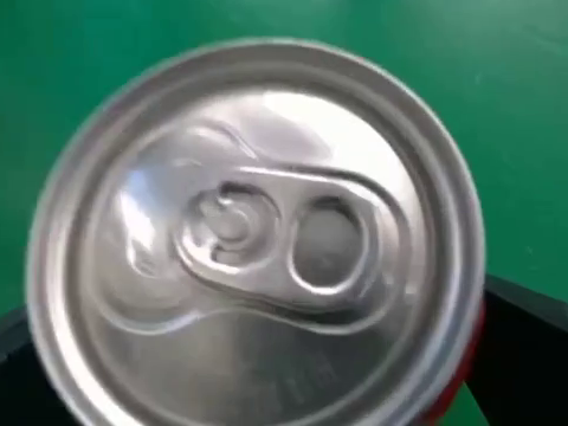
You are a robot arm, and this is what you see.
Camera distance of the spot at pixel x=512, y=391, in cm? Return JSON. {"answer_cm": 8.0}
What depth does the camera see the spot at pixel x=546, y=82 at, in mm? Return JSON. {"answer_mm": 180}
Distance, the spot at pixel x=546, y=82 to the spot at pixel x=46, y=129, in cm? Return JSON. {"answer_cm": 25.7}
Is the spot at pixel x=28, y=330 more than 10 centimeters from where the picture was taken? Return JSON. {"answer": false}
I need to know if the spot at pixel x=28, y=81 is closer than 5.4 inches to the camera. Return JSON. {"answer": false}
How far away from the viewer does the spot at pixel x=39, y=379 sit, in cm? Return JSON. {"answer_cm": 6.2}
